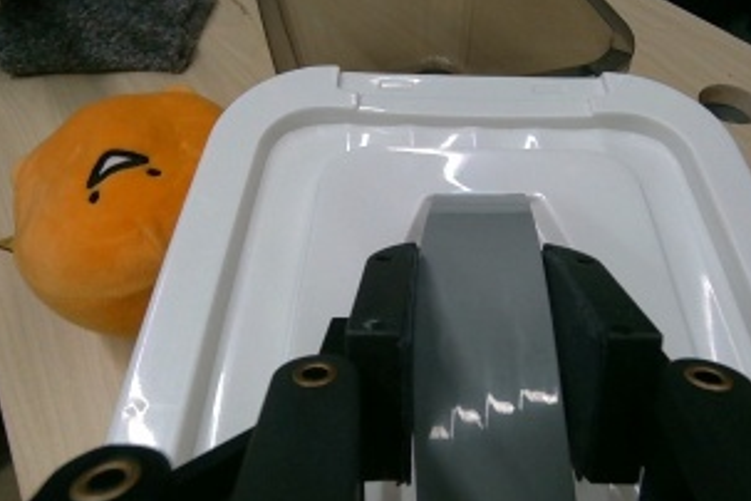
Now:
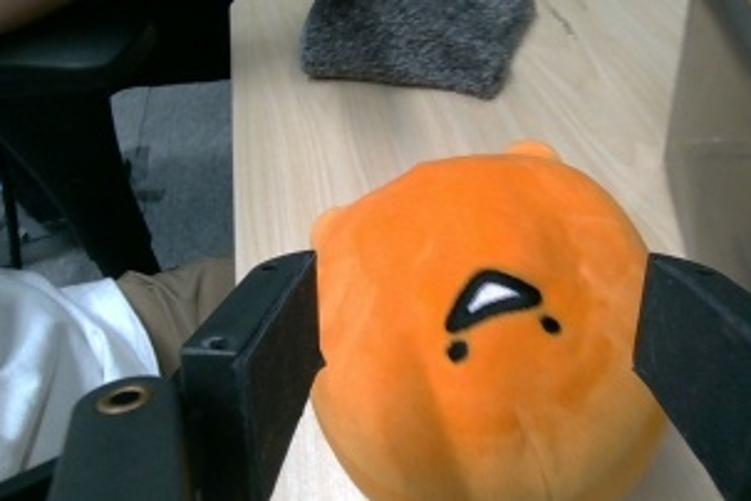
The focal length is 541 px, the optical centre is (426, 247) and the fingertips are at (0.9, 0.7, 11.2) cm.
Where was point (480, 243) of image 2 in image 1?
[107, 136]
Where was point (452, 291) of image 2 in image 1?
[89, 166]
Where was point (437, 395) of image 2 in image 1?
[85, 223]
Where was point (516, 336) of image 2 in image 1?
[129, 180]
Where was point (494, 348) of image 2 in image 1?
[115, 189]
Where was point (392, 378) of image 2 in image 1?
[58, 226]
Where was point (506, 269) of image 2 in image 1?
[123, 146]
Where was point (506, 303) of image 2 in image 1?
[122, 165]
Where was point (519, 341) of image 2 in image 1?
[131, 182]
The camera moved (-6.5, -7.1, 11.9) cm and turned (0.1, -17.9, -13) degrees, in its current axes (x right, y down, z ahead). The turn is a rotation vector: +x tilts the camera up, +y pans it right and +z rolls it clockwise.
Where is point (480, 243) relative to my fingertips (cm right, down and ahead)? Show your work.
Match in image 1: (107, 136)
Lens distortion: small
Corrected for the turn = (107, 136) rotated by (-0.1, 17.9, 13) degrees = (332, 106)
Disparity in x = 332 - 480 = -148 px
Pixels from centre = 332 - 426 = -94 px
Depth = (focal length * move right - pixels from centre * move ahead) / disparity = (541 * (-6.5) - (-94) * 11.9) / (-148) = (-3516.5 - (-1118.6)) / (-148) = -2397.9 / (-148) = 16.2 cm
Right of the camera = (x - centre x) * depth / focal length = (480 - 426) * 16.2 / 541 = 1.6 cm
Down from the camera = (y - centre y) * depth / focal length = (243 - 247) * 16.2 / 541 = -0.1 cm
Offset = (right, down, depth) - fingertips = (1.6, -0.1, 16.2) - (0.9, 0.7, 11.2) = (0.7, -0.8, 5.0) cm
Between the fingers? no
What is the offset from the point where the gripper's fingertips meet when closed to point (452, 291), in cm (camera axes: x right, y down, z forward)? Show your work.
Match in image 1: (89, 166)
Lens distortion: small
Corrected for the turn = (89, 166) rotated by (-0.1, 17.9, 13) degrees = (312, 129)
Disparity in y = 129 - 291 = -162 px
Pixels from centre = 129 - 247 = -118 px
Depth = (focal length * move down - pixels from centre * move ahead) / disparity = (541 * (-7.1) - (-118) * 11.9) / (-162) = (-3841.1 - (-1404.2)) / (-162) = -2436.9 / (-162) = 15.0 cm
Right of the camera = (x - centre x) * depth / focal length = (452 - 426) * 15.0 / 541 = 0.7 cm
Down from the camera = (y - centre y) * depth / focal length = (291 - 247) * 15.0 / 541 = 1.2 cm
Offset = (right, down, depth) - fingertips = (0.7, 1.2, 15.0) - (0.9, 0.7, 11.2) = (-0.2, 0.5, 3.8) cm
Between the fingers? no
